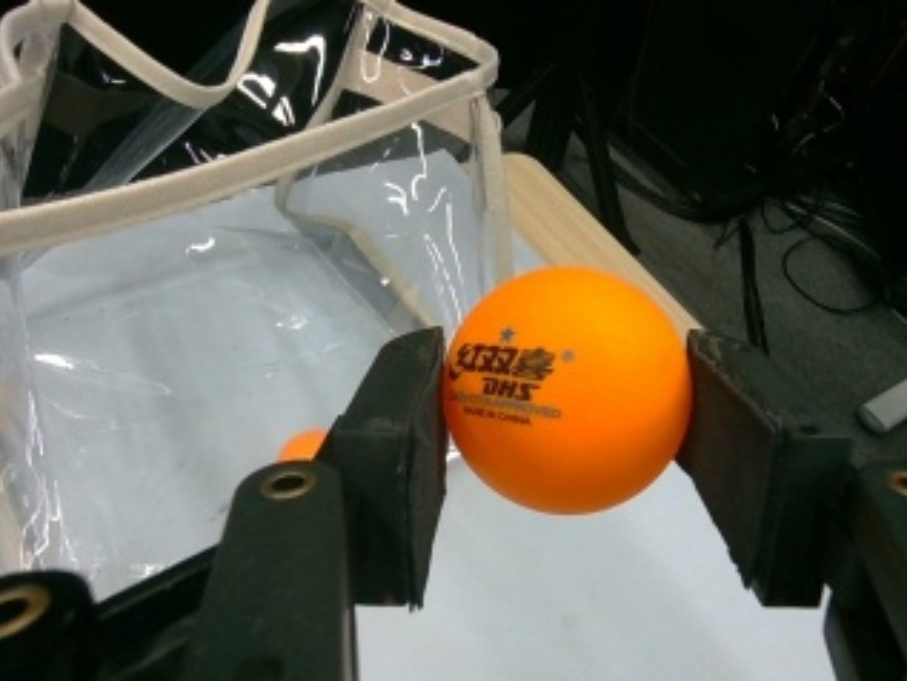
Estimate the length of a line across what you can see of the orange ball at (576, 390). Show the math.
Real size ≈ 3.6 cm
Edges: (444, 390), (690, 390)
Size in pixels = 690 - 444 = 246 px
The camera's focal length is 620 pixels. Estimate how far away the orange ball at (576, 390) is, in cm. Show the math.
Depth = focal length · real size / size in pixels = 620 · 3.6 / 246 = 9.1 cm
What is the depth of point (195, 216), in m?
0.442
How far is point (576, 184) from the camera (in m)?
1.663
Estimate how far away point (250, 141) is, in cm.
37.5
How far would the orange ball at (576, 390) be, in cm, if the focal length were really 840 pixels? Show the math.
Depth = focal length · real size / size in pixels = 840 · 3.6 / 246 = 12.3 cm
